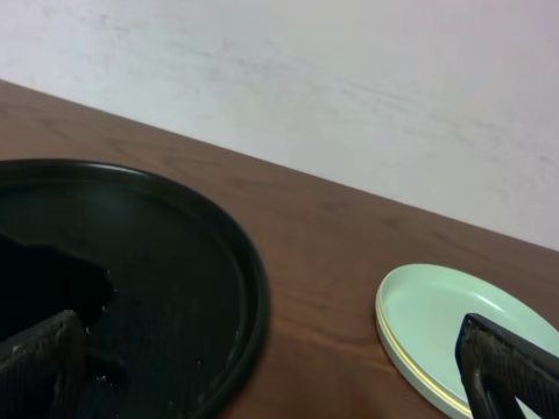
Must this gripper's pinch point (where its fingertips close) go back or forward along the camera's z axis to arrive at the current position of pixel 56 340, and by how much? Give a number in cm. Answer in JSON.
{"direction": "back", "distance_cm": 2.0}

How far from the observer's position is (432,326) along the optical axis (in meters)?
0.367

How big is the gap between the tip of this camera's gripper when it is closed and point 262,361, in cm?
21.4

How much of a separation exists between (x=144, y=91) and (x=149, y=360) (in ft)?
1.553

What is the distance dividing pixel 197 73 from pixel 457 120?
0.395 m

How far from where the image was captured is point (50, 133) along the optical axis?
0.527 m

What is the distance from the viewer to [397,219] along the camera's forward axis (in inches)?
22.19

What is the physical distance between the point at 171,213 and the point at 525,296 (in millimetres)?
441

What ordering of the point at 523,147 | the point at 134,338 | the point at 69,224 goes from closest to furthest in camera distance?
the point at 134,338, the point at 69,224, the point at 523,147

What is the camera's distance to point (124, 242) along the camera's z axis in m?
0.367

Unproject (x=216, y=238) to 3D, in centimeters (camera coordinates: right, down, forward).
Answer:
(-6.8, 3.1, 40.5)

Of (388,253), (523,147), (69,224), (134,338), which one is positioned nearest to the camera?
(134,338)

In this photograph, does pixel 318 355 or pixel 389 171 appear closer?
pixel 318 355

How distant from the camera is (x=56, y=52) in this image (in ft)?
1.977

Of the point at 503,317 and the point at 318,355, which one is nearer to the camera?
the point at 318,355

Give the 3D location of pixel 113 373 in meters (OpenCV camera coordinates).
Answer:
(-0.113, 0.111, 0.252)

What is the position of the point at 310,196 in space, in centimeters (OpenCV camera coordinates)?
(4.5, -2.0, 55.8)

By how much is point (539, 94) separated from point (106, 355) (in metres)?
0.605

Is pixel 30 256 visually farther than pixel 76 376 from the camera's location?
Yes

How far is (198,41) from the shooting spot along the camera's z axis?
556mm

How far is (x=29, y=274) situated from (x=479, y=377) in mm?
333

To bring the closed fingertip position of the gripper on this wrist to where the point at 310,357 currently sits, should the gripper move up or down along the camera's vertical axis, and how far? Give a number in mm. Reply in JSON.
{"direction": "down", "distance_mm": 85}

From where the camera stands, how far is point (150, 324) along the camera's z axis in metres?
0.293

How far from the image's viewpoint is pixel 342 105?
1.869ft

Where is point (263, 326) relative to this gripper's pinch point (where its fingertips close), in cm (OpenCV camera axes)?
(-0.9, 6.1, 21.5)

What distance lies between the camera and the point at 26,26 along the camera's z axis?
0.589 m

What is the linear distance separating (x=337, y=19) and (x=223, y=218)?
319 mm
